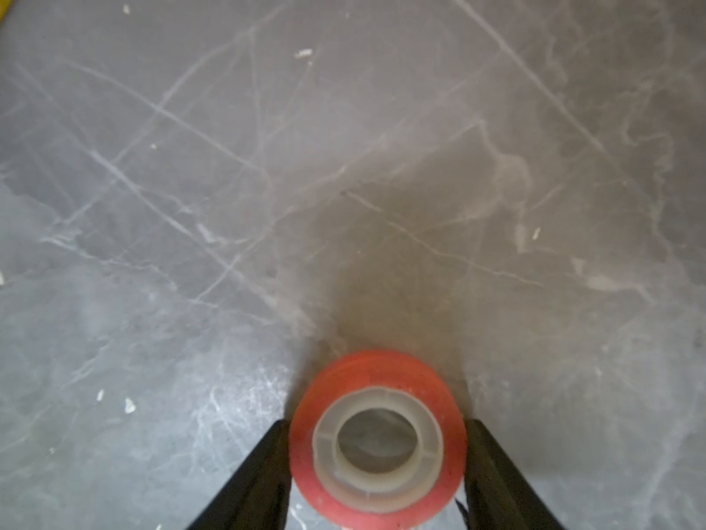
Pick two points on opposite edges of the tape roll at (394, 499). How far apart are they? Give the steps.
True span ≈ 5.0 cm
Edges: (289, 440), (466, 440)
Span in pixels = 466 − 289 = 177 px
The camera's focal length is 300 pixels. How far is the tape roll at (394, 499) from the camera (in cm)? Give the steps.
Depth = focal length × true span ÷ span in pixels = 300 × 5.0 ÷ 177 = 8.5 cm
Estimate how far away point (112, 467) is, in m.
0.096
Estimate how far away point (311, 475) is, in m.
0.082
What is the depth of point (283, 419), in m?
0.092
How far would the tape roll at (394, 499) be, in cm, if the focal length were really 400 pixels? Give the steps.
Depth = focal length × true span ÷ span in pixels = 400 × 5.0 ÷ 177 = 11.3 cm
